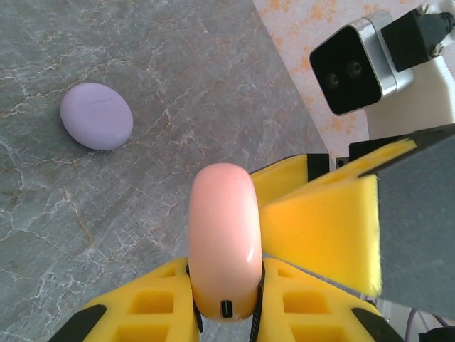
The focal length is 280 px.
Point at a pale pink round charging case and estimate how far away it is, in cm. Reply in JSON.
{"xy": [225, 256], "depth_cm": 6.8}
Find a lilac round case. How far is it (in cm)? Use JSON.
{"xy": [97, 117], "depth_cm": 18.9}
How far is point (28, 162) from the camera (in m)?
0.17
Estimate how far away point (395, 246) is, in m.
0.08
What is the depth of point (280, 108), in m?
0.46
